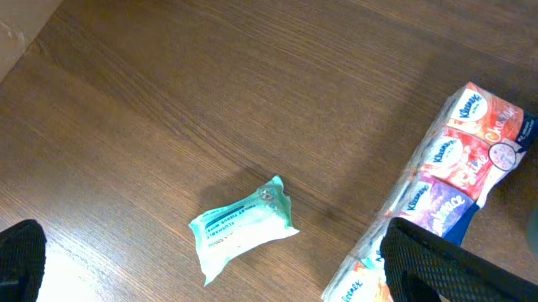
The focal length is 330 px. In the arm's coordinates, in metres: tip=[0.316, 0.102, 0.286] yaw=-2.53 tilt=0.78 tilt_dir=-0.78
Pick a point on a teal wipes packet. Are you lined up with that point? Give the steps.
Teal wipes packet: pixel (241, 232)
Going straight down, the gripper lands at: (268, 229)
Error right in the picture: about -0.028 m
Error up in the picture: about -0.002 m
Picture right, in the arm's axes = (cos(yaw), sin(yaw)) = (cos(-2.53), sin(-2.53)) = (-0.819, -0.574)
Picture up, in the arm's axes = (-sin(yaw), cos(yaw)) = (0.574, -0.819)
Move = error right * picture right + error up * picture up = -0.028 * (-0.819, -0.574) + (-0.002) * (0.574, -0.819) = (0.022, 0.018) m
Target = tip + move = (0.316, 0.102) + (0.022, 0.018) = (0.338, 0.120) m
Length of the move = sqrt(0.022^2 + 0.018^2) = 0.028 m
Lined up (within 0.02 m)? 0.028 >= 0.02, so no
